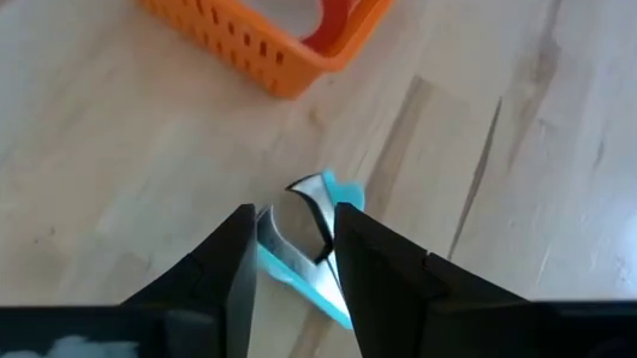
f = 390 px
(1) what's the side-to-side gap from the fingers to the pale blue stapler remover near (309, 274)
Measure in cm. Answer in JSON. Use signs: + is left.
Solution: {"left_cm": -0.4}
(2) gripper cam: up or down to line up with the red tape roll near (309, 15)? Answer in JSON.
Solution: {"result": "up"}
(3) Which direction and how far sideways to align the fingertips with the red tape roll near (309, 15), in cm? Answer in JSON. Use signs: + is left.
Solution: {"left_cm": -0.5}
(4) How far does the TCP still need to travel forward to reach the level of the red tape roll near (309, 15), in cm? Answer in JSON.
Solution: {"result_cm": 5.6}
